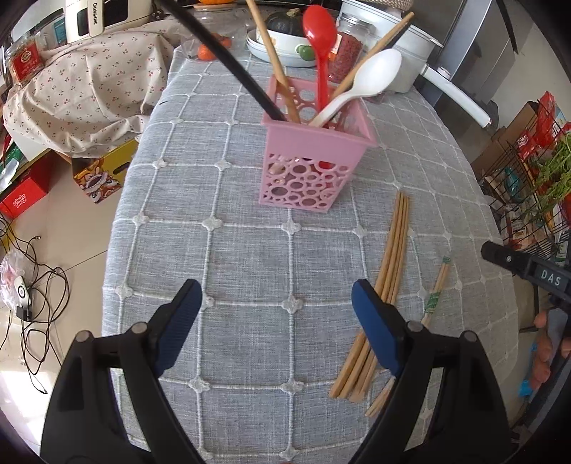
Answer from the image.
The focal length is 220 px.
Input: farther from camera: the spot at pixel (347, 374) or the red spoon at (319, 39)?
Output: My answer is the spot at pixel (347, 374).
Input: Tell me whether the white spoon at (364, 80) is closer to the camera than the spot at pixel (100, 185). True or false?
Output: True.
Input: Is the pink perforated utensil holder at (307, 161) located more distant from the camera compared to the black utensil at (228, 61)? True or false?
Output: True.
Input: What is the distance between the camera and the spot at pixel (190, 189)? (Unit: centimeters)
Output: About 20.4 centimeters from the camera.
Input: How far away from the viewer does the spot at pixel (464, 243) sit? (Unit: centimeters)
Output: Roughly 22.5 centimeters from the viewpoint.
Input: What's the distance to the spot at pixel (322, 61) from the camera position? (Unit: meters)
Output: About 0.131 meters from the camera.
